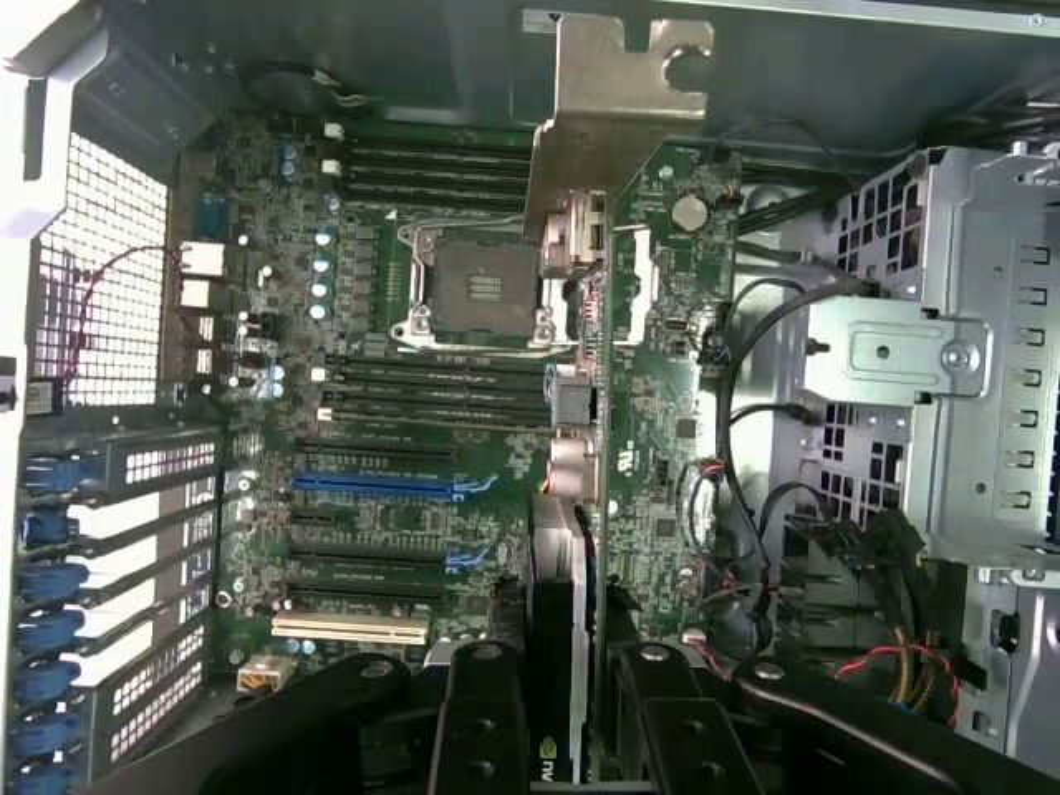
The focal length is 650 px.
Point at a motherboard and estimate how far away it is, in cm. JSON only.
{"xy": [414, 380], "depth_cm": 37.0}
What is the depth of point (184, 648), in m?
0.339
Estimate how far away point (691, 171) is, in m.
0.373
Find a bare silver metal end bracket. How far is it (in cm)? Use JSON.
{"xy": [616, 100], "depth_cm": 10.3}
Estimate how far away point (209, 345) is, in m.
0.355
